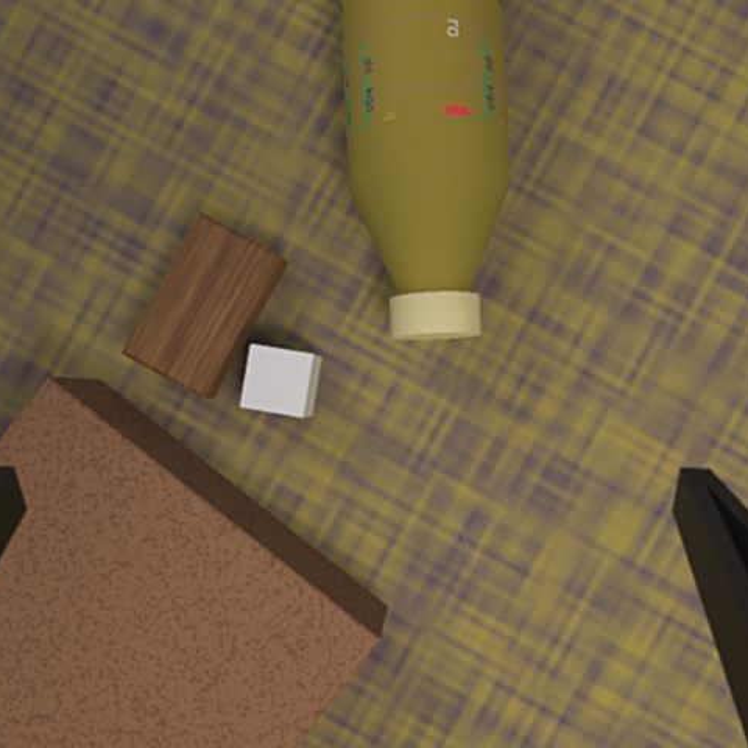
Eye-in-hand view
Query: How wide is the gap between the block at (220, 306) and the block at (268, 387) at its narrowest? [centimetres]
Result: 0.7
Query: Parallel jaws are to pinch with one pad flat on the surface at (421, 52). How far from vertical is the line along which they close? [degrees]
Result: 2
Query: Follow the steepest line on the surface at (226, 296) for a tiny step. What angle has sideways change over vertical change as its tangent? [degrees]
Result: 90
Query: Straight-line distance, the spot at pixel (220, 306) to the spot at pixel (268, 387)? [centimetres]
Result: 3.3
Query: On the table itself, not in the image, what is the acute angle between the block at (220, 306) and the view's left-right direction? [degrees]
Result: 61
